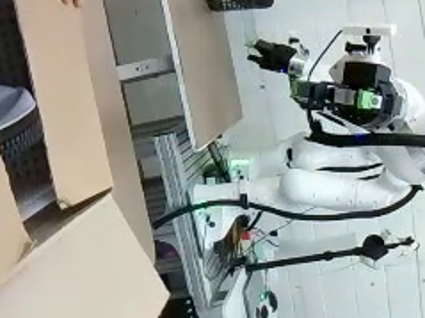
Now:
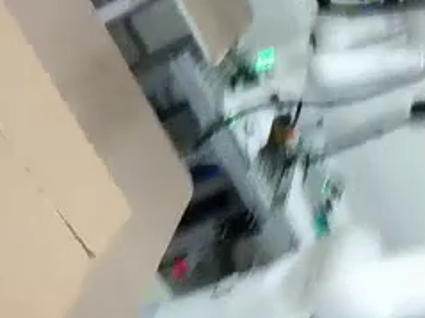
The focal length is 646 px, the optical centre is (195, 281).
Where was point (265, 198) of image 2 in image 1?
[208, 290]
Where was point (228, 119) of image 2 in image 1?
[194, 206]
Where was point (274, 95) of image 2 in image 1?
[243, 194]
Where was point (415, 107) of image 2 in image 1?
[368, 239]
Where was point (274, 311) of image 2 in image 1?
out of view
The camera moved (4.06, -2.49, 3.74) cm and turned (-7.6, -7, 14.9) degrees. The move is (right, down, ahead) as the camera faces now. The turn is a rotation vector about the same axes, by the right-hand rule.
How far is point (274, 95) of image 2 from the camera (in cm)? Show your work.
Match in image 1: (243, 194)
Lens distortion: too large to triangulate
Depth by eye ~ 185.1 cm
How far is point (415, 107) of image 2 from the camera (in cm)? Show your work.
Match in image 1: (368, 239)
Lens distortion: too large to triangulate
Depth by eye ~ 213.8 cm
